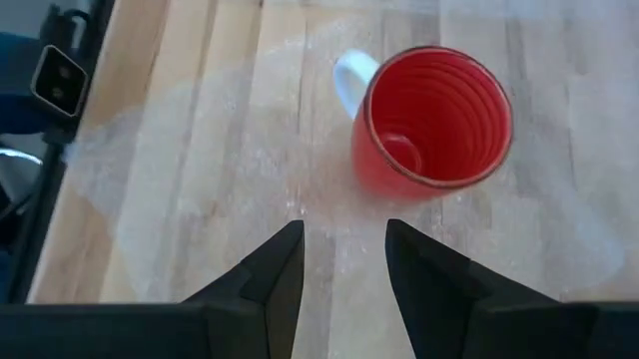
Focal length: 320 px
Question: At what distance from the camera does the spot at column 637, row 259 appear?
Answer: 27.7 centimeters.

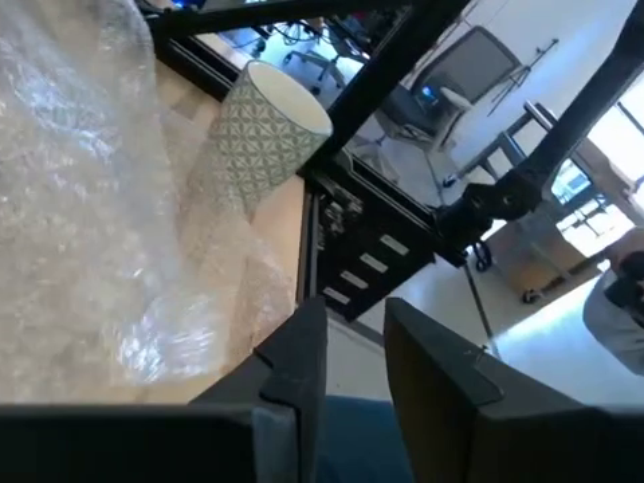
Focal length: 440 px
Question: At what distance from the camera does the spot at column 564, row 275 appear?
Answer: 332.3 centimeters.

